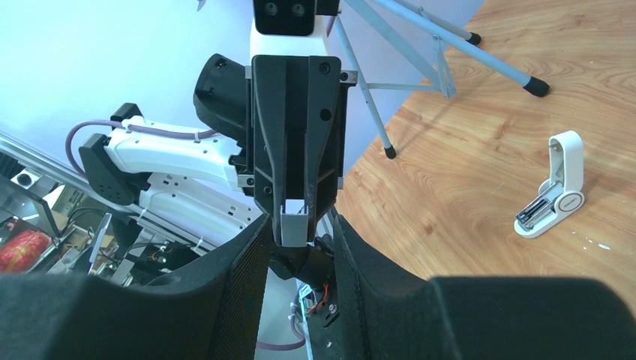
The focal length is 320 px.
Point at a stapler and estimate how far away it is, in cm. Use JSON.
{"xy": [559, 200], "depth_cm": 29.8}
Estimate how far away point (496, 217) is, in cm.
37.3
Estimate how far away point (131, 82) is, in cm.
69.1
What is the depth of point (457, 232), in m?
0.406
